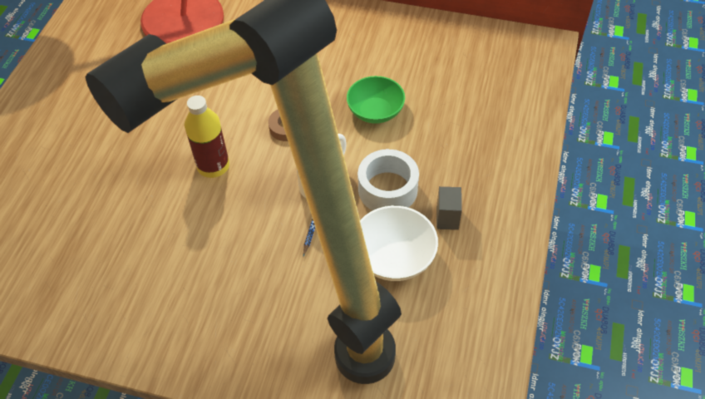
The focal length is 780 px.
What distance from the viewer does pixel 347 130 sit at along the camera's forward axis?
1433 millimetres

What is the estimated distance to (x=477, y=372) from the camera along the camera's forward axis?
1.15m

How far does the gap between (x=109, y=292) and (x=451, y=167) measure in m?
0.61

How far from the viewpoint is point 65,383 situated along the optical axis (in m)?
1.92

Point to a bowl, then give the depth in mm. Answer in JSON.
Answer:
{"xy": [399, 242], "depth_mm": 1285}

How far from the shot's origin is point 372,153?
1338mm

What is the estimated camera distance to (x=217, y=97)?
1.49 metres

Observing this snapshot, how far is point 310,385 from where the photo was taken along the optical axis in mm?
1148

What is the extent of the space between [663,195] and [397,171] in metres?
1.17

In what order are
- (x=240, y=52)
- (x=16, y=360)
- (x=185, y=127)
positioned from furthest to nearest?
(x=185, y=127) > (x=16, y=360) > (x=240, y=52)

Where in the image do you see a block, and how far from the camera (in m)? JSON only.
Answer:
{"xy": [449, 208], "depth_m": 1.257}

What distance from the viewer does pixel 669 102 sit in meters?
2.42

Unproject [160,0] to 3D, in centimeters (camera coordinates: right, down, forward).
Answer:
(-40.0, -41.6, 162.5)

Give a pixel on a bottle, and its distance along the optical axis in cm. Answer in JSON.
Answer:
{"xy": [205, 139], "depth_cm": 129.0}

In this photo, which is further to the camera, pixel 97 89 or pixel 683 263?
pixel 683 263

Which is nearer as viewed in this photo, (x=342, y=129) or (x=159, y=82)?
(x=159, y=82)

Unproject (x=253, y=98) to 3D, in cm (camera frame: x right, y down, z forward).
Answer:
(-18.8, -19.2, 148.3)

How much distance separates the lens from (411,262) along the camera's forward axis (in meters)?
1.26

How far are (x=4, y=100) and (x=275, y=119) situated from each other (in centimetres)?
53.3

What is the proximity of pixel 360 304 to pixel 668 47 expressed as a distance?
1969 mm
